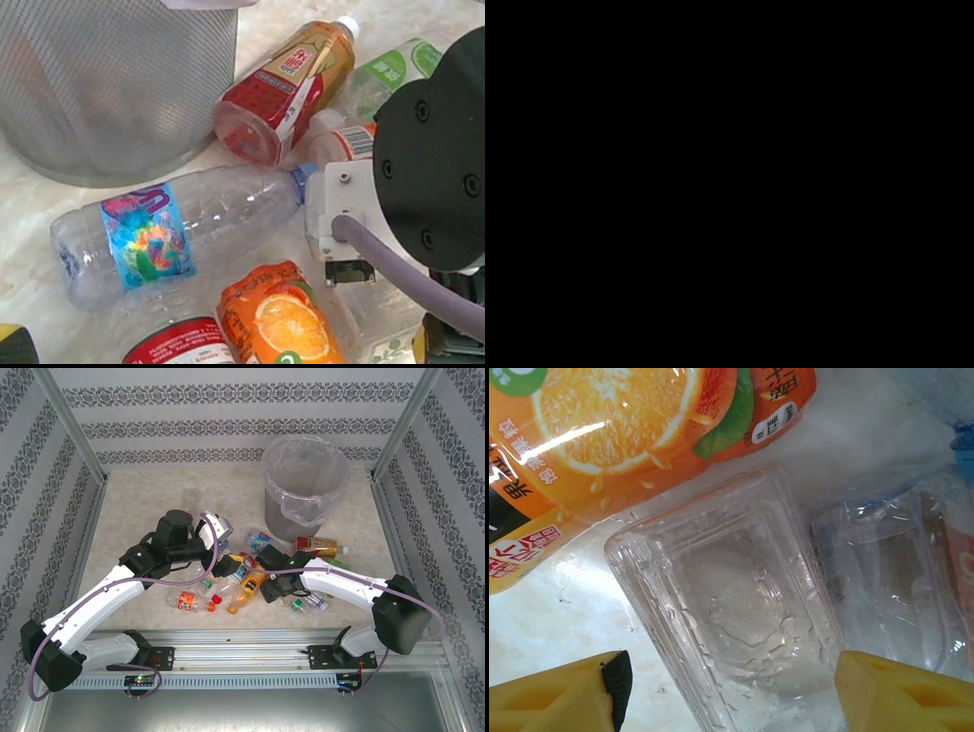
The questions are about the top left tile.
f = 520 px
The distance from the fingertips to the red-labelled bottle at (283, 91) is 0.338 m.
